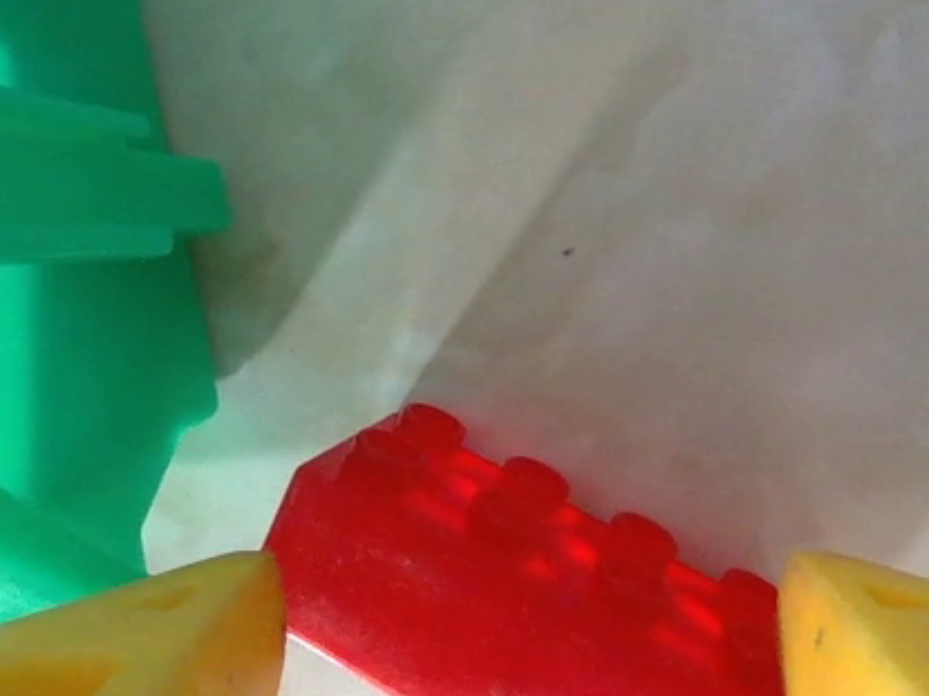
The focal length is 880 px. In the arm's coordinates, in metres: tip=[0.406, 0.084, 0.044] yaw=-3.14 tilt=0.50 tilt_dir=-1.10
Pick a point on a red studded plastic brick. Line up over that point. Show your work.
Red studded plastic brick: at (549, 629)
Going straight down, the gripper lands at: (539, 585)
Offset right in the picture ≈ 0.002 m
Offset up in the picture ≈ -0.004 m
Picture right, in the arm's axes = (cos(yaw), sin(yaw)) = (cos(-3.14), sin(-3.14)) = (-1.000, -0.002)
Picture up, in the arm's axes = (-sin(yaw), cos(yaw)) = (0.002, -1.000)
Move = offset right * picture right + offset up * picture up = 0.002 * (-1.000, -0.002) + (-0.004) * (0.002, -1.000) = (-0.002, 0.004) m
Target = tip + move = (0.406, 0.084) + (-0.002, 0.004) = (0.404, 0.088) m
Length of the move = sqrt((-0.002)^2 + 0.004^2) = 0.004 m
Lined up to begin with (within 0.02 m)? 0.004 < 0.02, so yes
